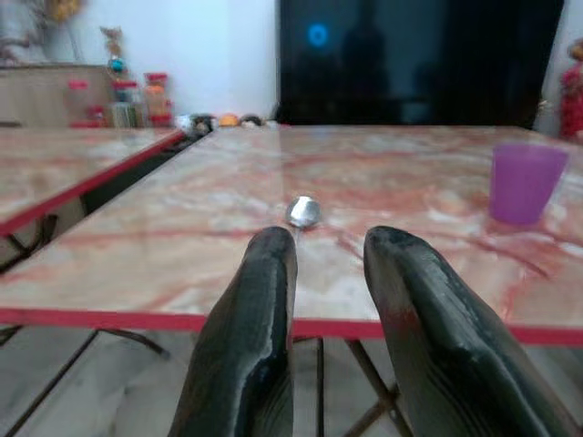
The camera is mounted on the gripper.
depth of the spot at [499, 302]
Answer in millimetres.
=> Roughly 281mm from the viewpoint.
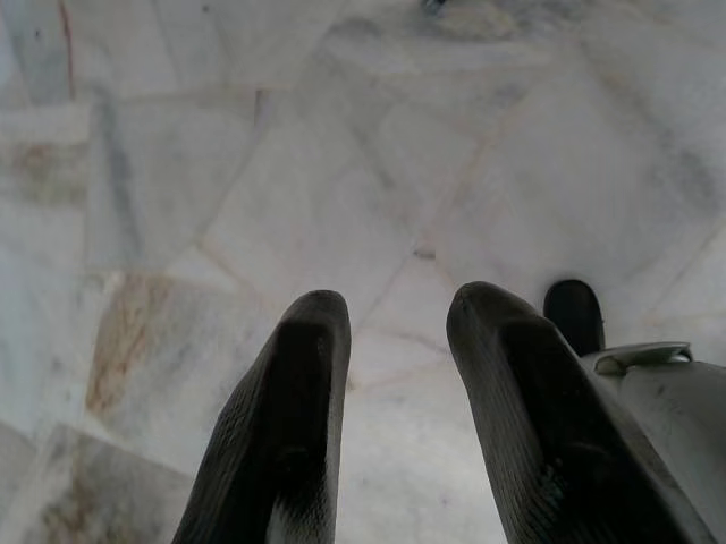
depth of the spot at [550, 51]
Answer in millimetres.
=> Roughly 642mm from the viewpoint.
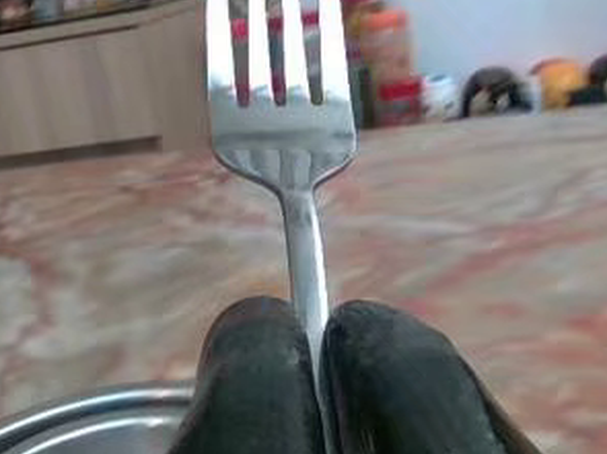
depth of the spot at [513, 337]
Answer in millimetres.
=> Roughly 412mm from the viewpoint.
